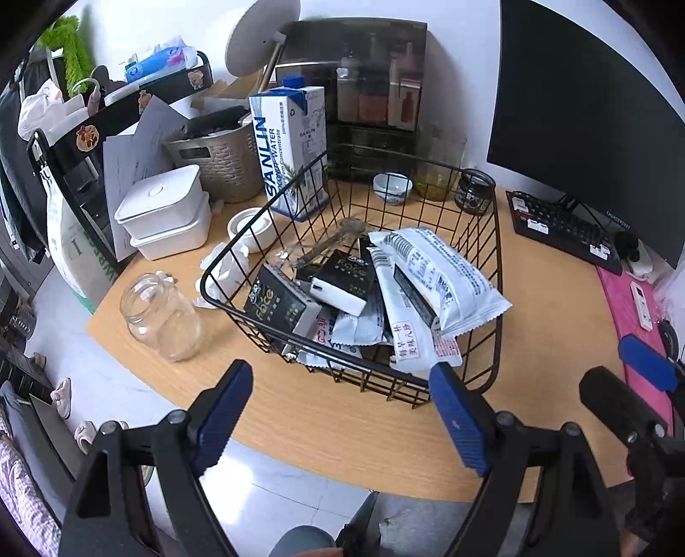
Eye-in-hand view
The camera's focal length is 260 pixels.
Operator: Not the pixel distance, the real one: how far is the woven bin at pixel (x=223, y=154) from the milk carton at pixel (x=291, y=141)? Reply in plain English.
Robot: The vector from the woven bin at pixel (x=223, y=154) to the milk carton at pixel (x=291, y=141) has a length of 5.5 in.
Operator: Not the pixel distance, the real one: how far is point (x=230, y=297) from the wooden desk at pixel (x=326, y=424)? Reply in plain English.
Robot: The vector from point (x=230, y=297) to the wooden desk at pixel (x=326, y=424) has a length of 7.6 in.
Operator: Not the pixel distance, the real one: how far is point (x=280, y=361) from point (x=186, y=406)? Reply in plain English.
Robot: The vector from point (x=280, y=361) to point (x=186, y=406) has a length of 4.8 in.
